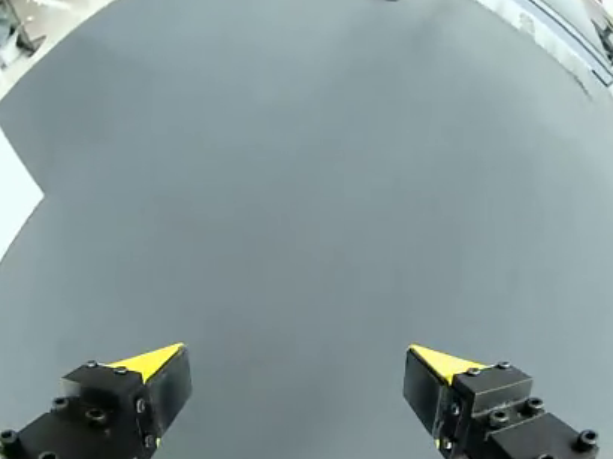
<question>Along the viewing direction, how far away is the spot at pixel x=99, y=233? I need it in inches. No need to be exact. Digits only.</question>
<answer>11</answer>
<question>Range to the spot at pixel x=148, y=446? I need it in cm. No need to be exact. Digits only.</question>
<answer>7</answer>
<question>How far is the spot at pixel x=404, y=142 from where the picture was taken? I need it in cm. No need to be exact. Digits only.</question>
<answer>36</answer>
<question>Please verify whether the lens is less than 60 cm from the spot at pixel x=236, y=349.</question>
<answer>Yes</answer>
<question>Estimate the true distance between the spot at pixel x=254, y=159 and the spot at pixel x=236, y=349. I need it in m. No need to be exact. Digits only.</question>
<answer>0.19</answer>
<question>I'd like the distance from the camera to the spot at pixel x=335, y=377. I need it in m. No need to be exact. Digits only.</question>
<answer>0.26</answer>
